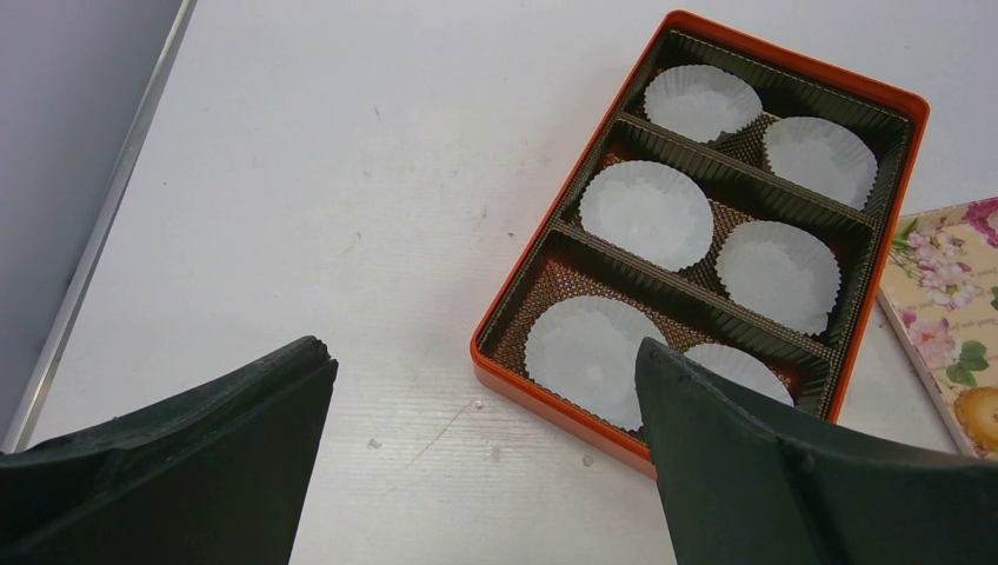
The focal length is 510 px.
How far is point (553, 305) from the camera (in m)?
0.349
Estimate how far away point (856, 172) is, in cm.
38.6
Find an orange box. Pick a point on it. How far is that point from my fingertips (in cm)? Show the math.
Where the fingertips would meet: pixel (478, 346), depth ~ 14.9 cm
Orange box: pixel (570, 265), depth ~ 35.9 cm
Ahead = object depth - fingertip depth = 35.9 - 14.9 = 21.0 cm
Right of the fingertips ~ 5.7 cm
Down from the fingertips ~ -3.3 cm
Total distance = sqrt(ahead**2 + right**2 + down**2) = sqrt(21.0**2 + 5.7**2 + (-3.3)**2) = 22.0 cm
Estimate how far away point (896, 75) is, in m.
0.441
